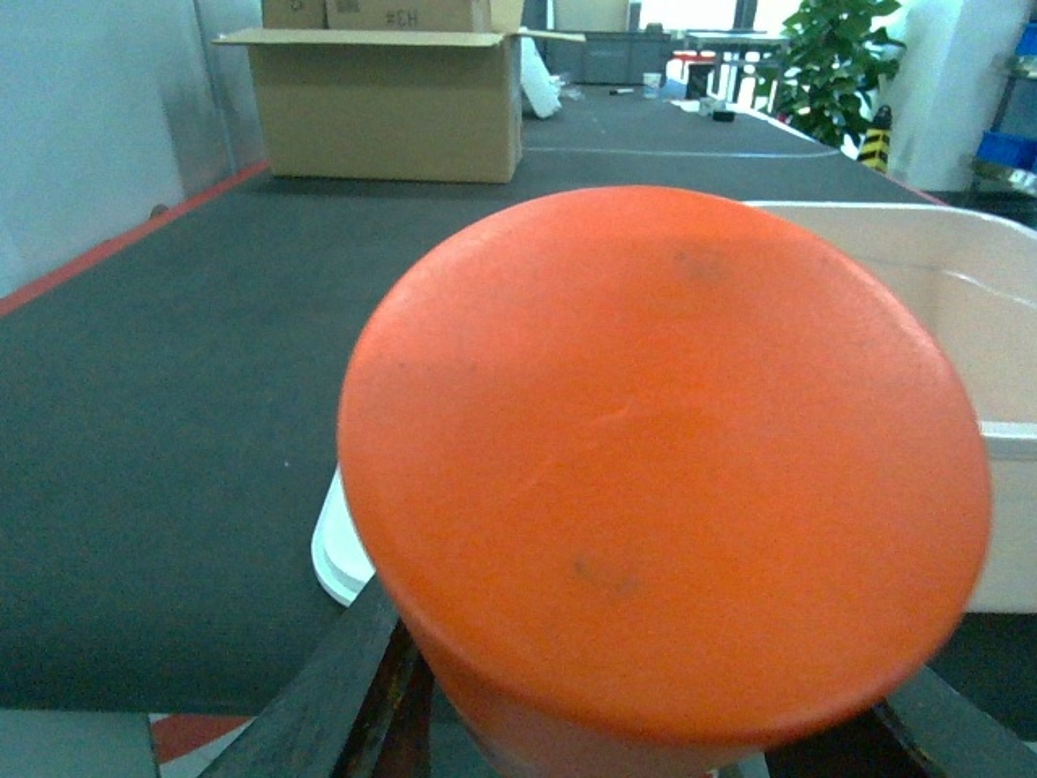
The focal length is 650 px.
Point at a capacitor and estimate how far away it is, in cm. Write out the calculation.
Position in the image: (666, 472)
Edges: (530, 201), (798, 737)
Size in pixels = sqrt((798 - 530)^2 + (737 - 201)^2) = 599 px
True size: about 5.8 cm
Depth = focal length * true size / size in pixels = 650 * 5.8 / 599 = 6.3 cm
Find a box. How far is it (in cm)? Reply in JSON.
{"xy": [990, 324], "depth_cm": 48.5}
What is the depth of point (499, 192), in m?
1.177
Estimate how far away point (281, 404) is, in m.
0.551
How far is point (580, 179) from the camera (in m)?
1.280
